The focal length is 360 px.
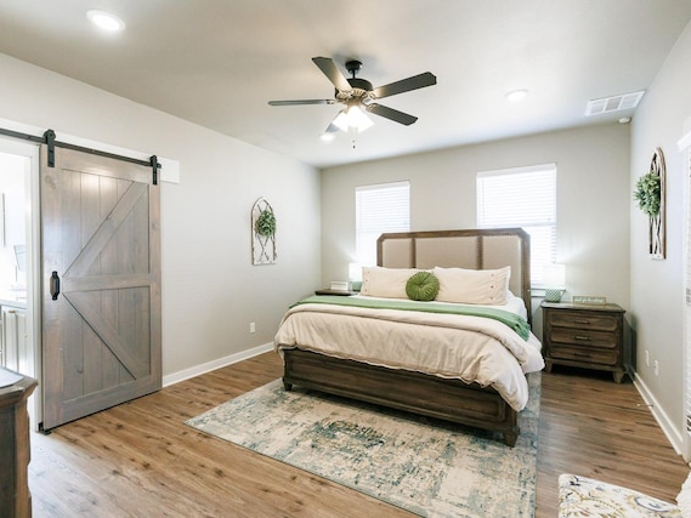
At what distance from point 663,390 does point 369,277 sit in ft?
9.36

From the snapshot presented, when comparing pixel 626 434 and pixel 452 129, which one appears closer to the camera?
pixel 626 434

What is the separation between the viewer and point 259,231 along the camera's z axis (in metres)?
4.69

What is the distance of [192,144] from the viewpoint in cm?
386

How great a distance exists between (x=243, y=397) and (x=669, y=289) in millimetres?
3510

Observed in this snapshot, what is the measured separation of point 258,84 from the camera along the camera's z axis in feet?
9.83

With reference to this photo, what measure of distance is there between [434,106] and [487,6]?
139 cm

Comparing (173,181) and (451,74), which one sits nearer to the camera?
(451,74)

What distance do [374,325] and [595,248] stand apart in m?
2.95

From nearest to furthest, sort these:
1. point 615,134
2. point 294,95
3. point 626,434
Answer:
point 626,434
point 294,95
point 615,134

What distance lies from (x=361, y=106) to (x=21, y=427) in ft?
8.61

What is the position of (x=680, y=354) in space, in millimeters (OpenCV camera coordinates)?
(2215, 634, 2393)

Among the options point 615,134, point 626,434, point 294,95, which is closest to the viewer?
point 626,434

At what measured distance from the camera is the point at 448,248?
479 centimetres

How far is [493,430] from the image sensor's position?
2478mm

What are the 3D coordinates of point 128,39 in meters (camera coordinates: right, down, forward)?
(-1.44, -1.45, 2.35)

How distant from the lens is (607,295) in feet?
13.3

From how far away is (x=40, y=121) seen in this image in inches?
106

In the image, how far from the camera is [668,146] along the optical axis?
265 centimetres

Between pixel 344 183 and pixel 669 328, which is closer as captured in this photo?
pixel 669 328

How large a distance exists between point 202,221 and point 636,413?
14.5 feet

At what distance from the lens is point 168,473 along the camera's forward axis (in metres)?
2.16

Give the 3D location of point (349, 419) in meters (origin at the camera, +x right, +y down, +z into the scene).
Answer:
(0.03, 1.28, 2.85)
